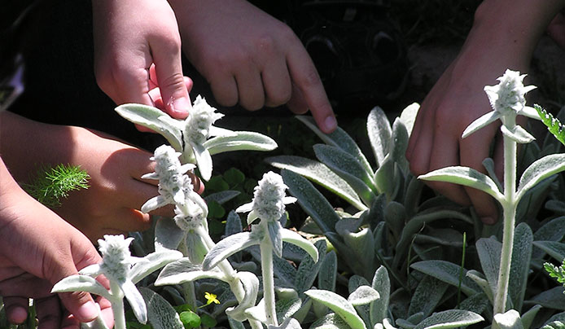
How far from the plant stem near 507,218 is the velvety green-gray leaf near 318,176 in cm? 22.0cm
Work out which of the velvety green-gray leaf near 318,176 and the green feathery sprout near 56,183 is closer to the camera. the green feathery sprout
How much farther than the plant stem near 507,218 is the surface at 225,19 from the camera in cm? 22.5cm
